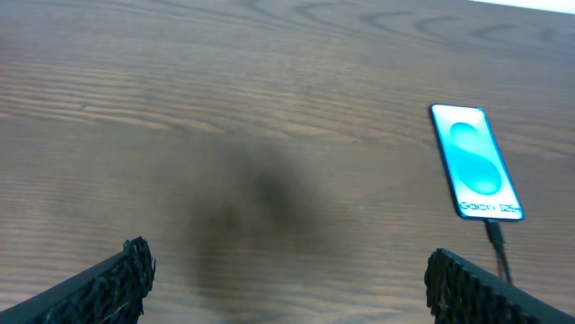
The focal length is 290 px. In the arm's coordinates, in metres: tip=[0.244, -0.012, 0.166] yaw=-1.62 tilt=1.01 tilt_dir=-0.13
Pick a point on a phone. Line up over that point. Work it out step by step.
Phone: pixel (486, 201)
Spot straight below the gripper: (259, 310)
Gap right in the image ≈ 0.243 m
Gap up in the image ≈ 0.110 m
Image right, in the arm's axes = (cos(yaw), sin(yaw)) = (cos(-1.62), sin(-1.62)) = (-0.049, -0.999)
Image up, in the arm's axes = (-sin(yaw), cos(yaw)) = (0.999, -0.049)
Move = gap right × image right + gap up × image up = 0.243 × (-0.049, -0.999) + 0.110 × (0.999, -0.049) = (0.098, -0.248) m
Goal = tip + move = (0.244, -0.012) + (0.098, -0.248) = (0.342, -0.260) m
Distance to move = √(0.098² + (-0.248)²) = 0.267 m
Lined up before moving (within 0.02 m)? 0.267 ≥ 0.02, so no
